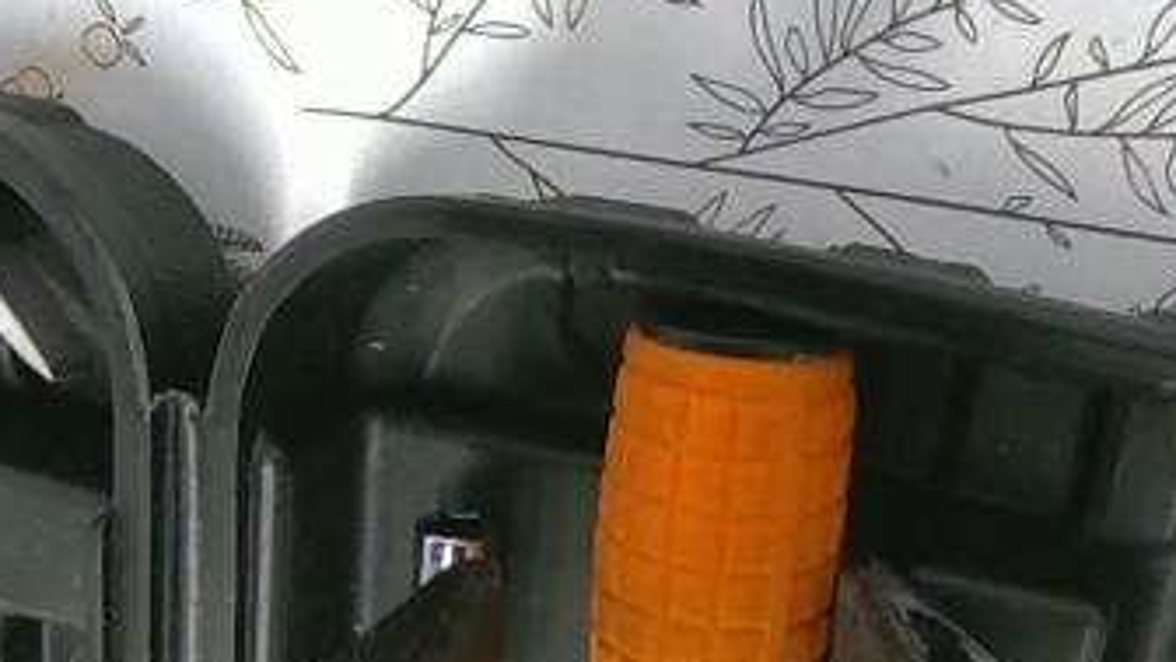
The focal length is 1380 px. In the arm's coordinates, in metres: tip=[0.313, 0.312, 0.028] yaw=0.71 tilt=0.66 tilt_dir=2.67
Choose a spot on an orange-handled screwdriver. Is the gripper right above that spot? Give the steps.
Orange-handled screwdriver: pixel (722, 565)
Going straight down, the gripper lands at: (664, 593)
Offset right in the picture ≈ 0.009 m
Offset up in the picture ≈ 0.008 m
Picture right, in the arm's axes = (cos(yaw), sin(yaw)) = (cos(0.71), sin(0.71)) = (0.758, 0.652)
Picture up, in the arm's axes = (-sin(yaw), cos(yaw)) = (-0.652, 0.758)
Move = offset right × picture right + offset up × picture up = 0.009 × (0.758, 0.652) + 0.008 × (-0.652, 0.758) = (0.002, 0.012) m
Goal = tip + move = (0.313, 0.312) + (0.002, 0.012) = (0.315, 0.324) m
Length of the move = √(0.002² + 0.012²) = 0.012 m
Lined up (within 0.02 m)? 0.012 < 0.02, so yes
